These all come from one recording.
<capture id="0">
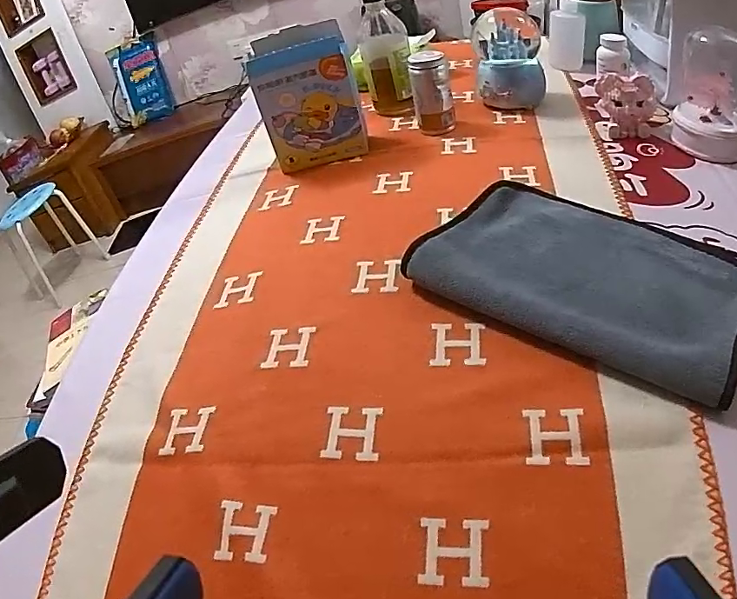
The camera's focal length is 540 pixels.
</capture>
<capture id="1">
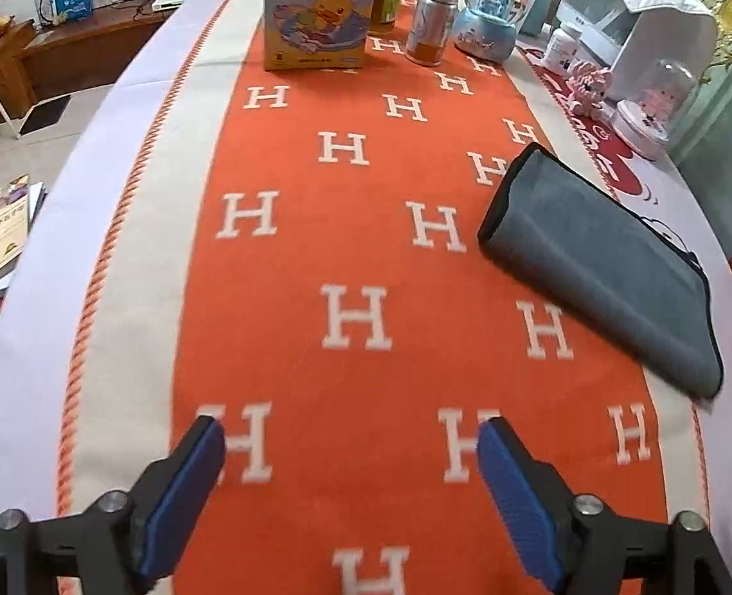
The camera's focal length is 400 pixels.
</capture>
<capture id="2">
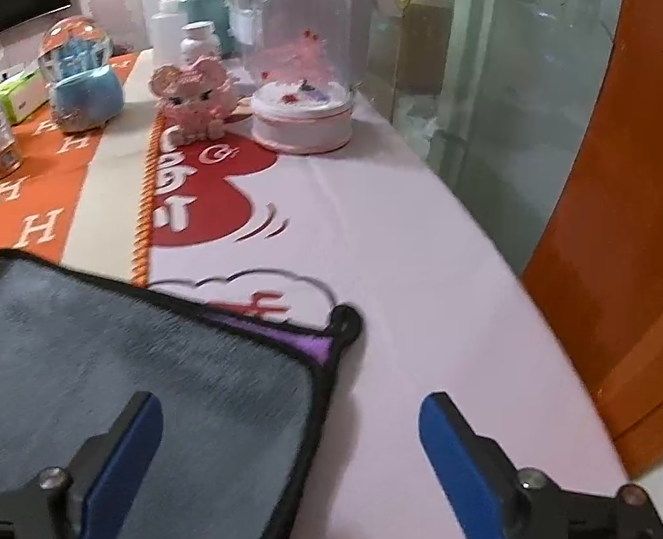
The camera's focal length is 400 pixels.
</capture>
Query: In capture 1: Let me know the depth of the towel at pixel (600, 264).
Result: The depth is 32 centimeters.
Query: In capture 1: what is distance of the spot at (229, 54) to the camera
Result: 43 centimeters, roughly.
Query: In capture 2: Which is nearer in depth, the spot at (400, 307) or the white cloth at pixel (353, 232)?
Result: the spot at (400, 307)
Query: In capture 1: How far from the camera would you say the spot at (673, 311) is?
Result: Looks like 32 centimeters.
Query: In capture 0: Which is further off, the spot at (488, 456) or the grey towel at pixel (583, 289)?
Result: I think the grey towel at pixel (583, 289).
